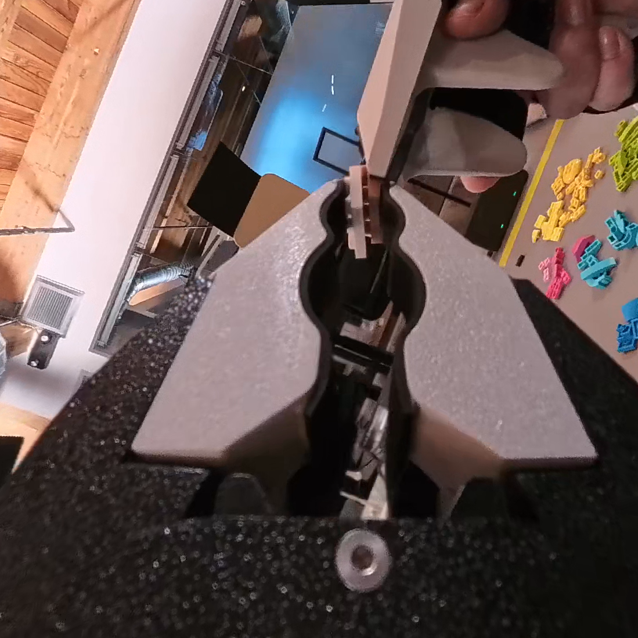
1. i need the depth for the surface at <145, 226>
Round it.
Roughly 409 cm.
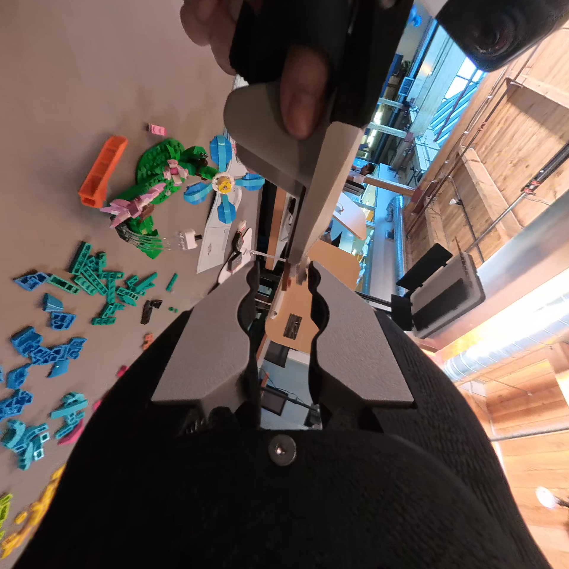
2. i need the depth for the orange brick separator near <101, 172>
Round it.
Roughly 22 cm.
